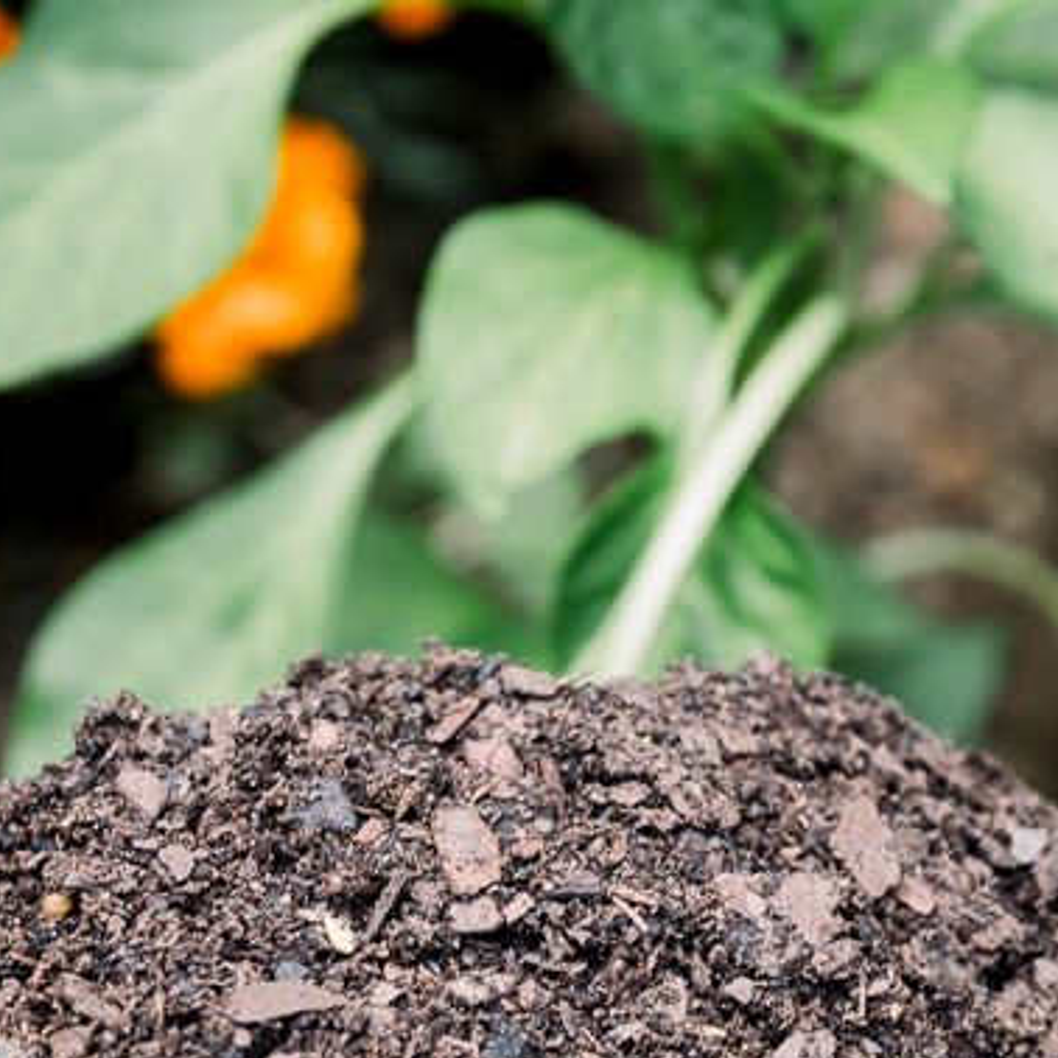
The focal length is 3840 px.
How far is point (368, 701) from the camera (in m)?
0.459
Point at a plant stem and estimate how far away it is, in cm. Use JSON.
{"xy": [709, 491], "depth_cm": 51.4}
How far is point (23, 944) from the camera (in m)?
0.443
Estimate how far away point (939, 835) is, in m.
0.464
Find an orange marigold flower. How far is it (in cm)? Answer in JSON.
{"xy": [275, 272], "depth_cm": 65.6}
